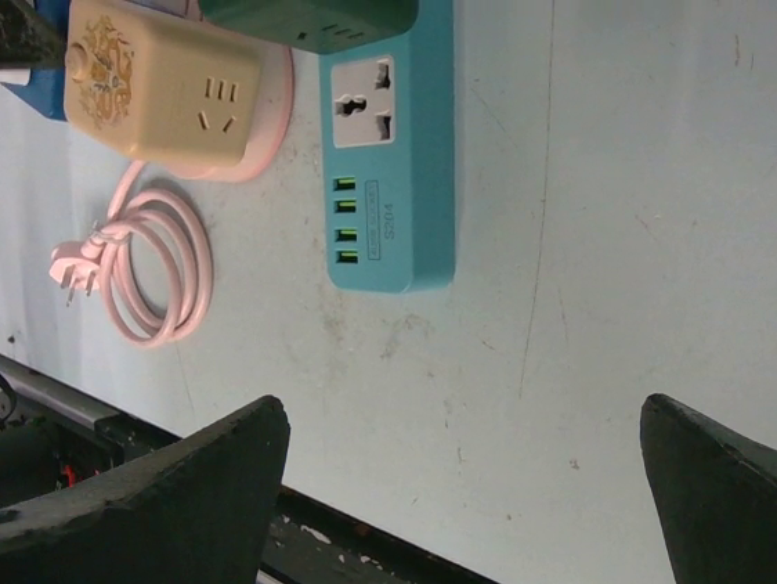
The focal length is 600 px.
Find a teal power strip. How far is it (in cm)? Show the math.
Position in the image: (387, 79)
Edges: (324, 148), (453, 145)
Span in pixels = √((453 − 324)² + (148 − 145)²) = 129 px
Real span ≈ 5.6 cm
Distance = focal length × real span ÷ span in pixels = 600 × 5.6 ÷ 129 = 26.0 cm
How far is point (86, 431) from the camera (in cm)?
47.5
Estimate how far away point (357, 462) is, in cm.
32.2
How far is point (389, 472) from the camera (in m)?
0.311
